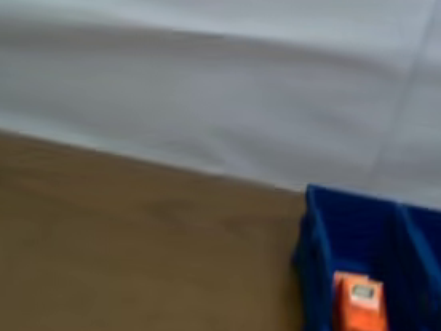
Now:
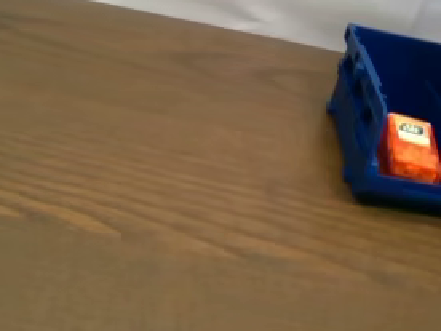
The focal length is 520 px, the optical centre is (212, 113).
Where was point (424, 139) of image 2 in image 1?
[373, 302]
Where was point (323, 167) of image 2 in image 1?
[285, 326]
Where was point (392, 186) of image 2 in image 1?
out of view
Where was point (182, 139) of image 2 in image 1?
[155, 301]
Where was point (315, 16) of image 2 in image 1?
[280, 162]
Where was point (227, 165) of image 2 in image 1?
[195, 328]
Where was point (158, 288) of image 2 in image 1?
out of view
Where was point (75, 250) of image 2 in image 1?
out of view
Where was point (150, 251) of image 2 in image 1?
out of view
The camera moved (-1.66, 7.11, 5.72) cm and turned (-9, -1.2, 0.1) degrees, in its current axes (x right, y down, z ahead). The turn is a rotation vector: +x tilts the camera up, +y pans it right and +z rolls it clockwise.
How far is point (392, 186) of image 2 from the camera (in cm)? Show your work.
Same point in image 1: out of view, so can't triangulate
Depth ≈ 36.7 cm
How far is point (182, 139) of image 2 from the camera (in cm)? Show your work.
Same point in image 1: (155, 301)
Lens distortion: small
Corrected for the turn = (155, 301) rotated by (9, 1.2, -0.1) degrees = (168, 213)
Disparity in y = 213 - 139 = 74 px
Pixels from centre = 213 - 113 = 100 px
Depth = (focal length × move down - pixels from centre × move ahead) / disparity = (520 × 7.11 - 100 × 5.72) / 74 = (3697.2 - 572) / 74 = 3125.2 / 74 = 42.2 cm
